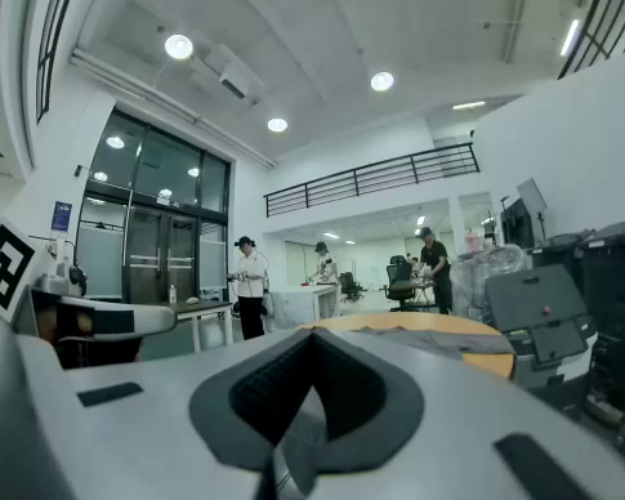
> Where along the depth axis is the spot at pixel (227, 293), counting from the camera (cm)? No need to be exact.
Roughly 510cm
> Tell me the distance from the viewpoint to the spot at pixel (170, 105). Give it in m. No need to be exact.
Roughly 3.12m
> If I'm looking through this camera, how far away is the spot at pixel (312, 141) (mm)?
Roughly 5463mm
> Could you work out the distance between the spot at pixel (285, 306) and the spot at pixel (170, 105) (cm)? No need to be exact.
Roughly 497cm
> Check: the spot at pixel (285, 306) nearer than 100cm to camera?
No
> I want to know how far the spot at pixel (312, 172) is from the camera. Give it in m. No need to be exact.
Roughly 5.63m
